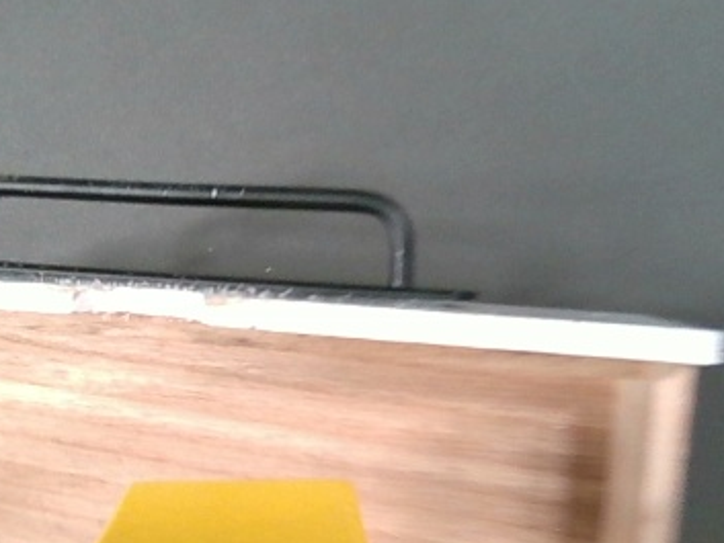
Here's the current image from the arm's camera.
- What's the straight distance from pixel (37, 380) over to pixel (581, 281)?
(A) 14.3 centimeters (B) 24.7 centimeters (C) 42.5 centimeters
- B
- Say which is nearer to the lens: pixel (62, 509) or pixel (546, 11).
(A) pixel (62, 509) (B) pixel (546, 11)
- A
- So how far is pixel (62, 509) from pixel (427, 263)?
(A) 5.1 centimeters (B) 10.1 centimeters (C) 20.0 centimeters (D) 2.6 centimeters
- C
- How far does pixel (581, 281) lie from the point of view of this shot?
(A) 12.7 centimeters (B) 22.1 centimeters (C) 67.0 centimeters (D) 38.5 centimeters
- D
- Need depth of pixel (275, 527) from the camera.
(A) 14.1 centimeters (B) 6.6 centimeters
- A
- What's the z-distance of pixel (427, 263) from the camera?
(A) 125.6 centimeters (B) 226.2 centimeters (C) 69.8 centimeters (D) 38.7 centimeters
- D
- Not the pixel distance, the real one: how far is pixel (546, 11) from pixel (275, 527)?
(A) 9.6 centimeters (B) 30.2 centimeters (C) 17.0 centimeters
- B
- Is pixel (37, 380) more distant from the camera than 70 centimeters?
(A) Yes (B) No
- B
